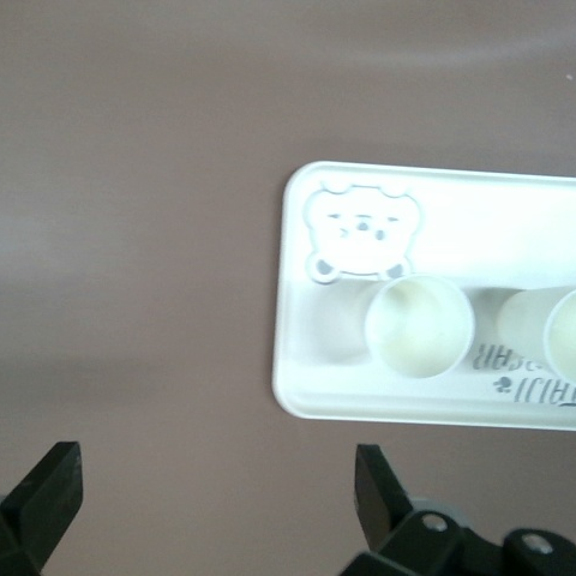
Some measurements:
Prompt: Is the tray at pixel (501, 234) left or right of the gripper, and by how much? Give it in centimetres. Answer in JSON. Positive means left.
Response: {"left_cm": -23.2}

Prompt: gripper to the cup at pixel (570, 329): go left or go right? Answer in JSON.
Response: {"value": "right"}

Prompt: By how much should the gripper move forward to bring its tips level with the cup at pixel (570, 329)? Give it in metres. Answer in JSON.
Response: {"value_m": 0.208}

